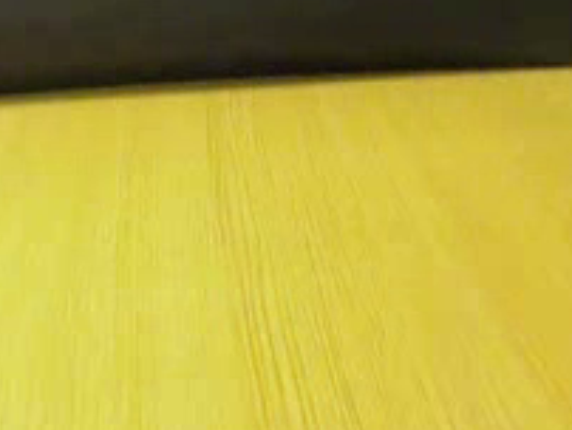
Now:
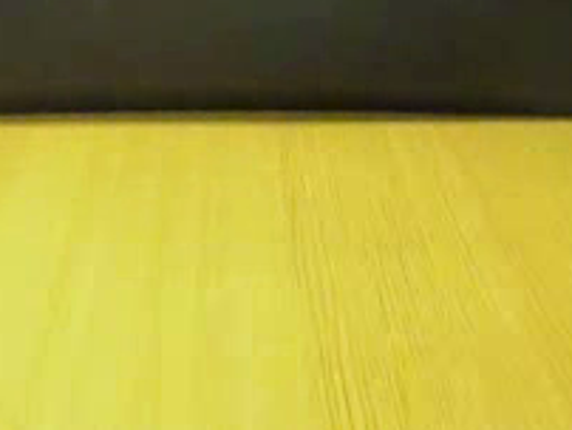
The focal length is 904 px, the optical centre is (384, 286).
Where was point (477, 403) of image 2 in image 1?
[409, 342]
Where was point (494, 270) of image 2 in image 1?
[425, 215]
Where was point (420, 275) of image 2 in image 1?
[348, 224]
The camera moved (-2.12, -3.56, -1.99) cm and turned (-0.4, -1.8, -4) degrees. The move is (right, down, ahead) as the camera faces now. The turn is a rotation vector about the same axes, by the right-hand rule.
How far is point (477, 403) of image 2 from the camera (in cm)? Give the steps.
In image 1: (409, 342)
Lens distortion: too large to triangulate
Depth ≈ 41.5 cm
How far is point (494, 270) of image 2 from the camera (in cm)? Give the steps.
In image 1: (425, 215)
Lens distortion: too large to triangulate
Depth ≈ 51.3 cm
